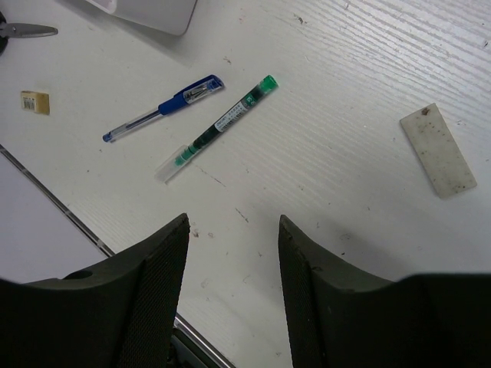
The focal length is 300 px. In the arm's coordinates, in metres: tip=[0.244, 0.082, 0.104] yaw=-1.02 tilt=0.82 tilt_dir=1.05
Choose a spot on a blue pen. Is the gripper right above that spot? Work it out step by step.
Blue pen: at (212, 83)
Spot straight below the gripper: (292, 189)
Error right in the picture ≈ -0.066 m
Error up in the picture ≈ 0.080 m
Picture right, in the arm's axes = (cos(yaw), sin(yaw)) = (cos(-1.02), sin(-1.02)) = (0.523, -0.852)
Picture up, in the arm's axes = (-sin(yaw), cos(yaw)) = (0.852, 0.523)
Move = error right · picture right + error up · picture up = -0.066 · (0.523, -0.852) + 0.080 · (0.852, 0.523) = (0.034, 0.098) m
Target = tip + move = (0.244, 0.082) + (0.034, 0.098) = (0.278, 0.180) m
Length of the move = √(0.034² + 0.098²) = 0.104 m
Lined up (within 0.02 m)? 0.104 ≥ 0.02, so no
